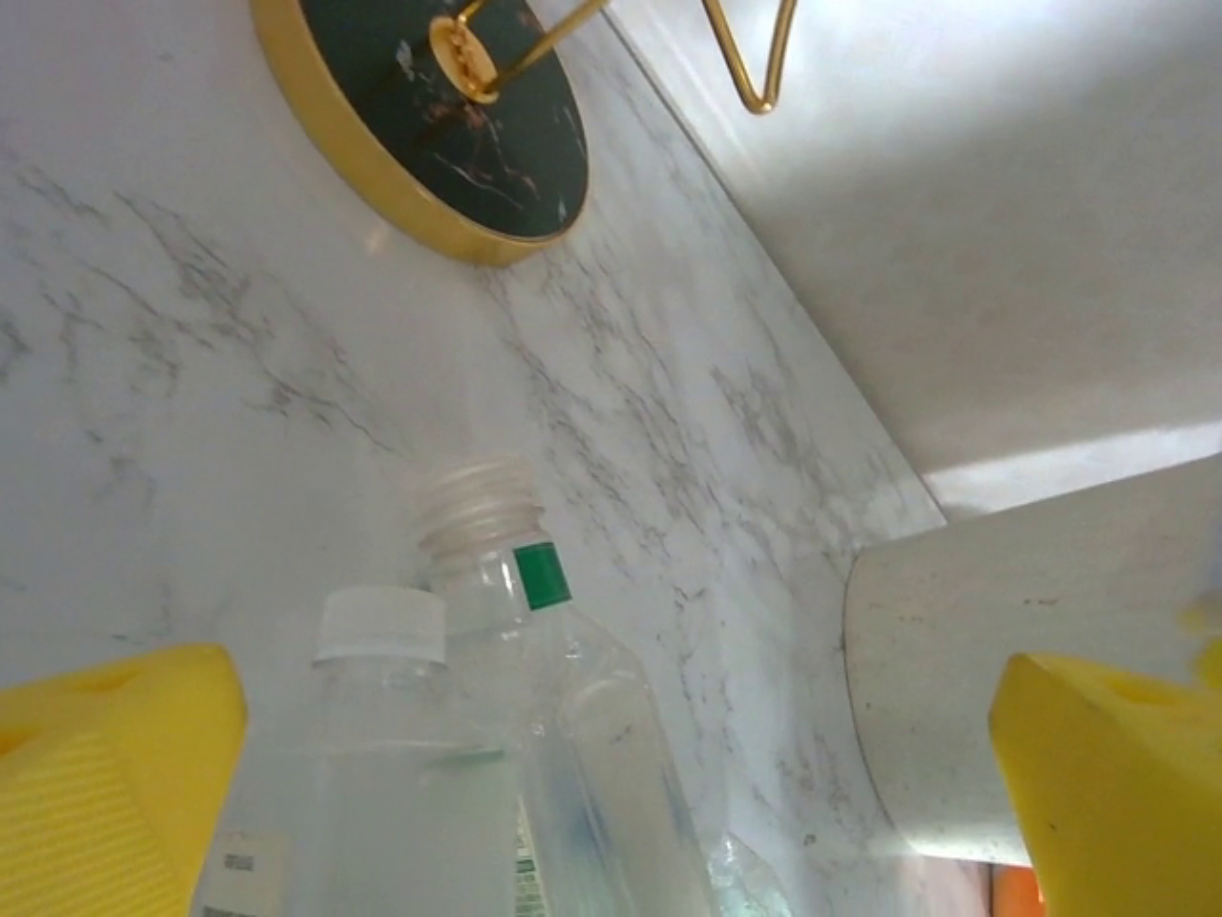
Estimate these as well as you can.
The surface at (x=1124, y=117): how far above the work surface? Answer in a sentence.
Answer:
Its height is 233 millimeters.
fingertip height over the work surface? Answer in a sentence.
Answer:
The tips are 130 millimeters up.
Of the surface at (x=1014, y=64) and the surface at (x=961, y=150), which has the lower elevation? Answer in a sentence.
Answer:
It's the surface at (x=961, y=150).
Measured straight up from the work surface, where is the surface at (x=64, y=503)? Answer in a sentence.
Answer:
It's 0 millimeters up.
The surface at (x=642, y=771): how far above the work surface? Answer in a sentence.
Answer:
Its height is 59 millimeters.
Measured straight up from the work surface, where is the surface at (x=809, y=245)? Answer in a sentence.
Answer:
Its height is 26 millimeters.
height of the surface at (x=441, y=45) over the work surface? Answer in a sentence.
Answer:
It's 21 millimeters up.
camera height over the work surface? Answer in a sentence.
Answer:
The camera is at 192 millimeters.
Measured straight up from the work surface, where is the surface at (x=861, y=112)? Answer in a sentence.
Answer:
It's 102 millimeters up.
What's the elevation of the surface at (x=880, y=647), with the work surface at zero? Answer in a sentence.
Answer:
Its height is 25 millimeters.
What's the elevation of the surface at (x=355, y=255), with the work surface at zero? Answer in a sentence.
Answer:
It's 0 millimeters up.
